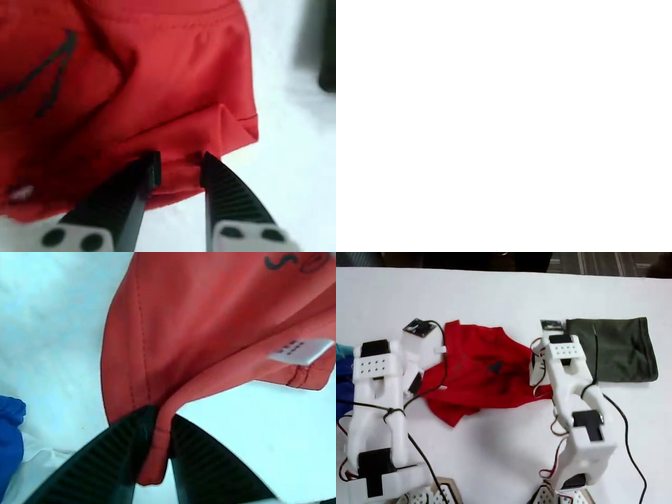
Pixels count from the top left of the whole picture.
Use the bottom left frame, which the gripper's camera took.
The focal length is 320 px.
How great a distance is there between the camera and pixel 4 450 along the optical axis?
0.584 feet

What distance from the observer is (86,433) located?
0.21 m

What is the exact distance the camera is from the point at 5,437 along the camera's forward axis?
17.9 centimetres

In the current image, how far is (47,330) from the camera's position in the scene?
7.26 inches

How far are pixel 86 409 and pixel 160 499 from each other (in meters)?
0.09

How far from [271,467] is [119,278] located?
0.514 ft

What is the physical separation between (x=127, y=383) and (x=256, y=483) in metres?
0.08

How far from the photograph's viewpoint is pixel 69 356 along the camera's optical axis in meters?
0.19

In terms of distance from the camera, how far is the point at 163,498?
230 mm

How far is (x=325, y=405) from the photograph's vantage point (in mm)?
196

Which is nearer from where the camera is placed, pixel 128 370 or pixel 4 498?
pixel 128 370

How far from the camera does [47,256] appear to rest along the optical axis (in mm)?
168

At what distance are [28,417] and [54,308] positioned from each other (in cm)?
7.5

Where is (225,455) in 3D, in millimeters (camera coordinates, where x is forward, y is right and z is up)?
(102, 19, -25)

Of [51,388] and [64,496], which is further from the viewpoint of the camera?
[51,388]

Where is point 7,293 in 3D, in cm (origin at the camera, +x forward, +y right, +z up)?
(17.7, -8.9, 4.7)

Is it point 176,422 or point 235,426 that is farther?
point 235,426

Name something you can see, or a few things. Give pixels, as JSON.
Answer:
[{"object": "white label", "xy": [300, 351]}, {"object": "red shirt", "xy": [195, 308]}]
